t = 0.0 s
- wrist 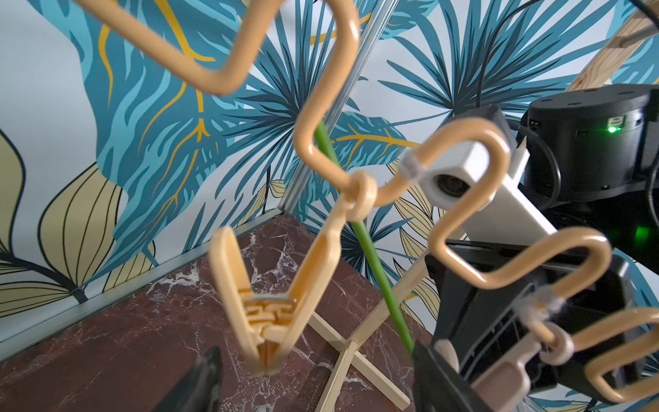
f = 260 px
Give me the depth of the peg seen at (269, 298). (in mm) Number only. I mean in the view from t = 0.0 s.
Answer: 85
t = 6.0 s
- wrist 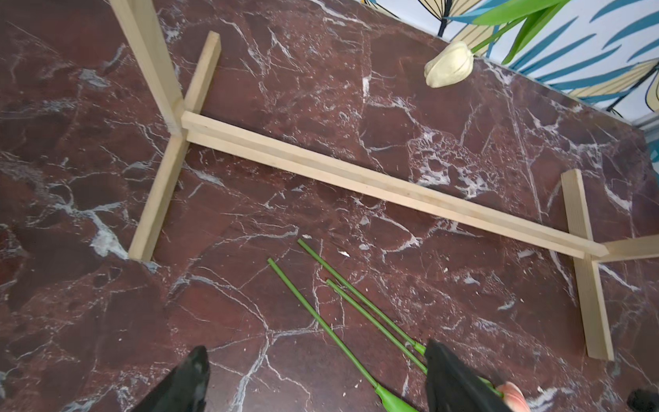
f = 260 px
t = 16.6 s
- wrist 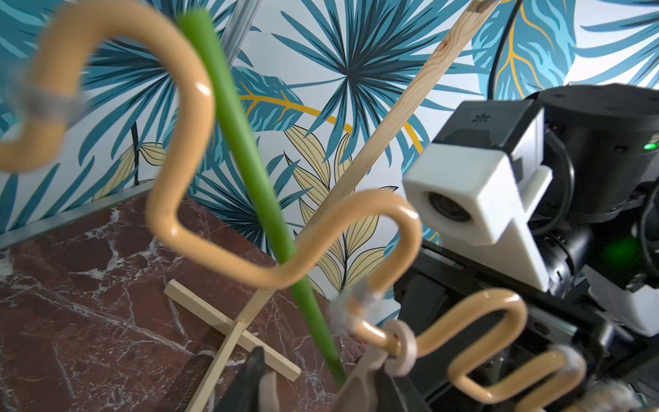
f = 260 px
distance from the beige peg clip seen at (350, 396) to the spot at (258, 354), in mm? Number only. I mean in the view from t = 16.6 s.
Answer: 33
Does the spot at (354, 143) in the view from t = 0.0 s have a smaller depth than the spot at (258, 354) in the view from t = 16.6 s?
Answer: Nope
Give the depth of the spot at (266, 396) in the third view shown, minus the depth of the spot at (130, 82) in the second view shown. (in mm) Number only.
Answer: -225
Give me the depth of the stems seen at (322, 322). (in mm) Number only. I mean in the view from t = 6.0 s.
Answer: 289
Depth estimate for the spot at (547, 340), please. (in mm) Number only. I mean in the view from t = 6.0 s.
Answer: 376
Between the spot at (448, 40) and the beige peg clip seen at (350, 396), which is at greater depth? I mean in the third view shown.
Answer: spot at (448, 40)
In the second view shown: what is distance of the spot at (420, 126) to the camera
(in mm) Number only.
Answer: 419
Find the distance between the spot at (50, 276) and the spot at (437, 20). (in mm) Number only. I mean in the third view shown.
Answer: 779
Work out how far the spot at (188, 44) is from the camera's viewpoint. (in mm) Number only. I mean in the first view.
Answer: 295
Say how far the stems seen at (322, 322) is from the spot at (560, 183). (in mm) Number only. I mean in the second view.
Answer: 479
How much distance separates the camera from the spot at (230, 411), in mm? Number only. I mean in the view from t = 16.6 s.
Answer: 64
